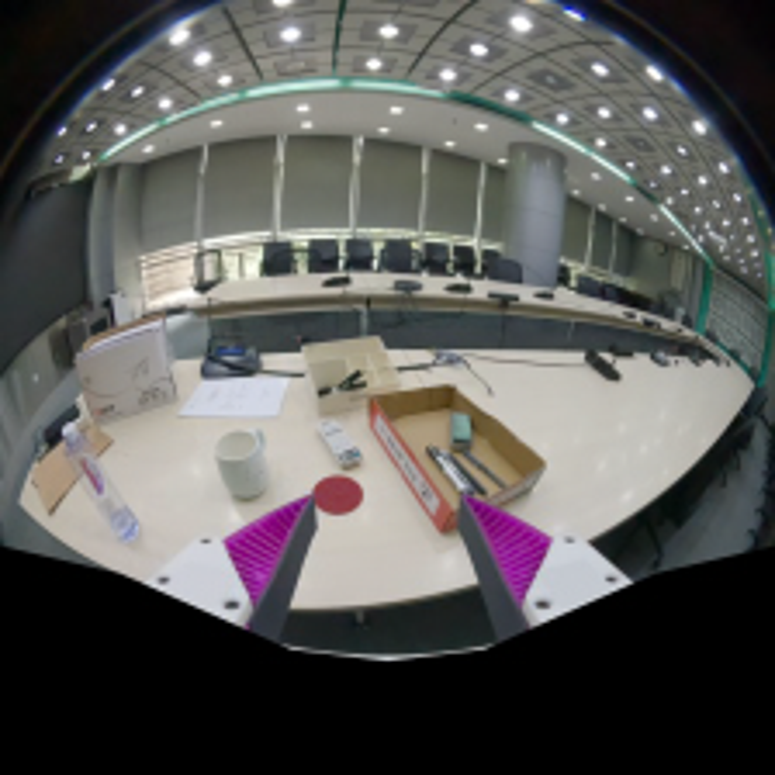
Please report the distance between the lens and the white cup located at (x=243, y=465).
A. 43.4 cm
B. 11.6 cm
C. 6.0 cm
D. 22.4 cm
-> A
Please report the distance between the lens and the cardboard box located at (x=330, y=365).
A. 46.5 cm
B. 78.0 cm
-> B
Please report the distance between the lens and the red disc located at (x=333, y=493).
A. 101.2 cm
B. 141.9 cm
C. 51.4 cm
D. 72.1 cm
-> C
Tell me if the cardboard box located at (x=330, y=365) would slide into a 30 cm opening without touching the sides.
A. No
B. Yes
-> B
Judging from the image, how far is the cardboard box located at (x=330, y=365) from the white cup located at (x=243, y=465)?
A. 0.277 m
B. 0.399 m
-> B
